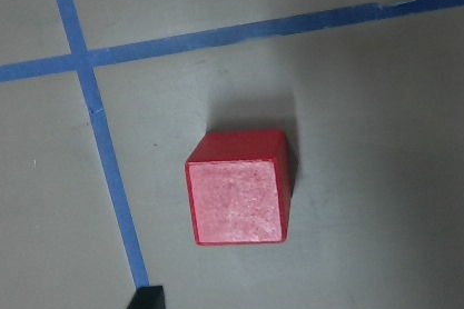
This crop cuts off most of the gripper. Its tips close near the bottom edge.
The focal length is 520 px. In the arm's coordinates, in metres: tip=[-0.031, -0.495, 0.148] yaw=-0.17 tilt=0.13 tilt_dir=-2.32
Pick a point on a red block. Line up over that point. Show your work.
Red block: at (237, 169)
Going straight down, the gripper lands at: (318, 150)
Error right in the picture ≈ -0.041 m
Error up in the picture ≈ 0.005 m (measured in the arm's xy plane; from this camera angle, the point appears below the landing spot)
Picture right, in the arm's axes = (cos(yaw), sin(yaw)) = (cos(-0.17), sin(-0.17)) = (0.986, -0.169)
Picture up, in the arm's axes = (-sin(yaw), cos(yaw)) = (0.169, 0.986)
Move = error right * picture right + error up * picture up = -0.041 * (0.986, -0.169) + 0.005 * (0.169, 0.986) = (-0.040, 0.012) m
Goal = tip + move = (-0.031, -0.495) + (-0.040, 0.012) = (-0.071, -0.483) m
Length of the move = sqrt((-0.040)^2 + 0.012^2) = 0.042 m
Lined up before moving (within 0.02 m)? 0.042 >= 0.02, so no
